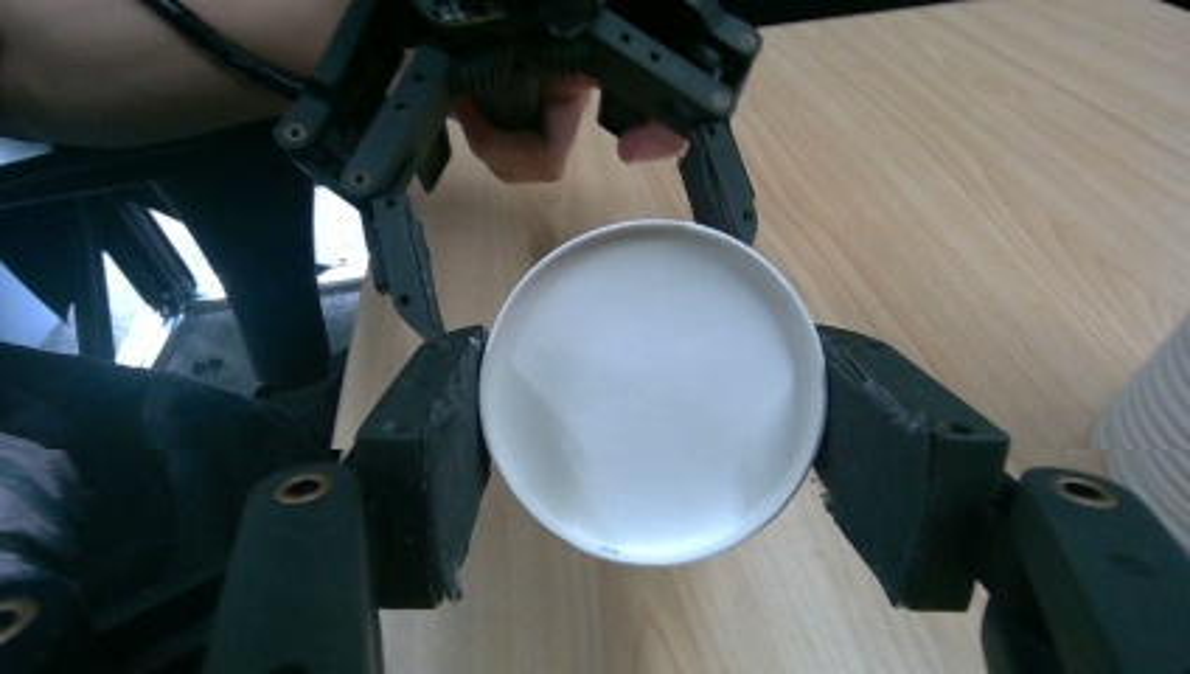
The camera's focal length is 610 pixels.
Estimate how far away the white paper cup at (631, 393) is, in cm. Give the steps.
Real size: about 5.1 cm
Opposite edges: (481, 393), (823, 393)
Apparent size = 823 - 481 = 342 px
Depth = focal length * real size / apparent size = 610 * 5.1 / 342 = 9.1 cm
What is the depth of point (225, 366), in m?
1.22
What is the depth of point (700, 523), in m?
0.09
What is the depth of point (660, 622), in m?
0.17
